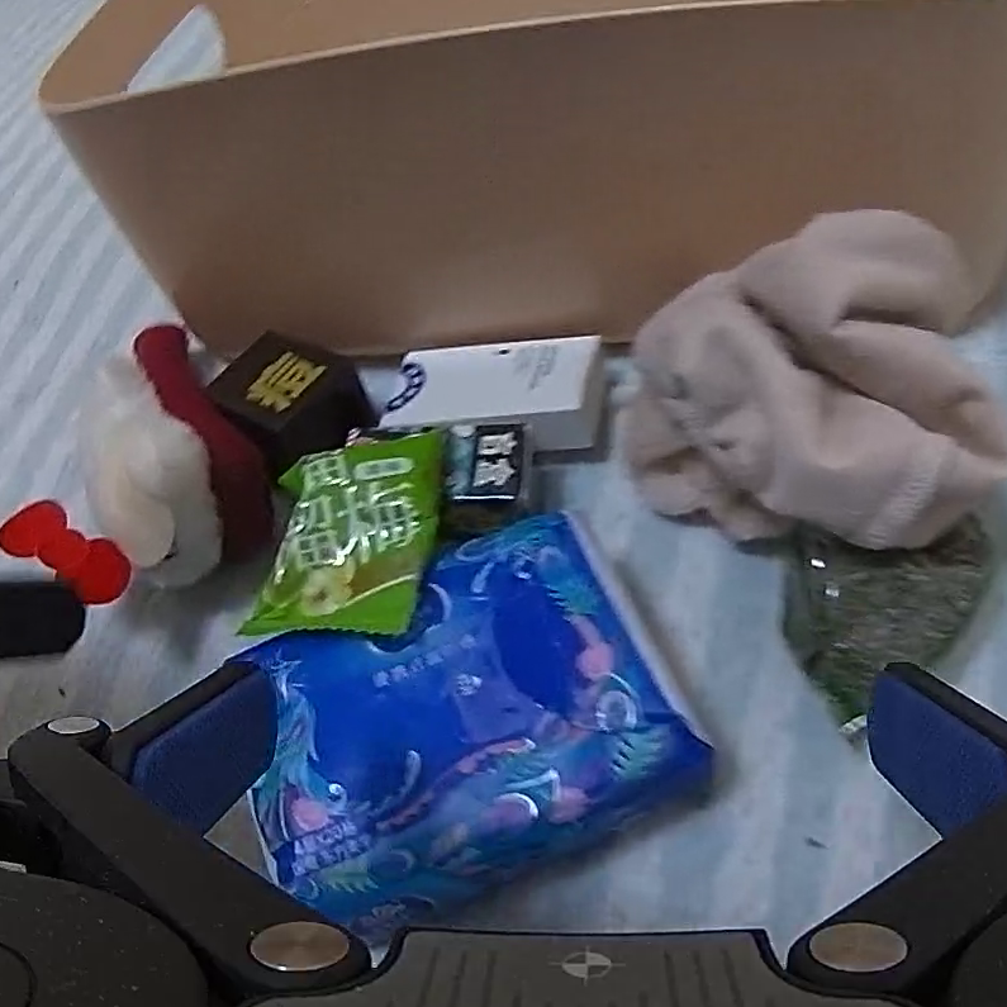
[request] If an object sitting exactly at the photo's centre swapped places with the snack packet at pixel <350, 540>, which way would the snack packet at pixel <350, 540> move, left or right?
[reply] Right.
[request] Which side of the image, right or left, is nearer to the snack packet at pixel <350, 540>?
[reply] Left.
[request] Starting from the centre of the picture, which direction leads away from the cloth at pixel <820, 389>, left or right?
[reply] Left.
